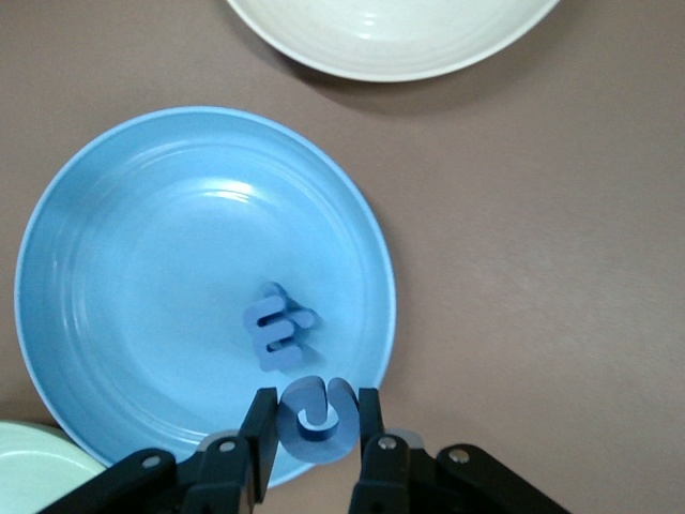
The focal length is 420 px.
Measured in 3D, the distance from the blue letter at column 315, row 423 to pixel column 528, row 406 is 14.6 cm.
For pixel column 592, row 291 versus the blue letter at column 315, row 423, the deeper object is pixel column 592, row 291.
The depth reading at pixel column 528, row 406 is 23.1 cm.
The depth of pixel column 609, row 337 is 22.6 cm.
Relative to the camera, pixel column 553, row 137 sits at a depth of 22.5 cm.
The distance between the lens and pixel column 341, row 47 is 23.2 cm.
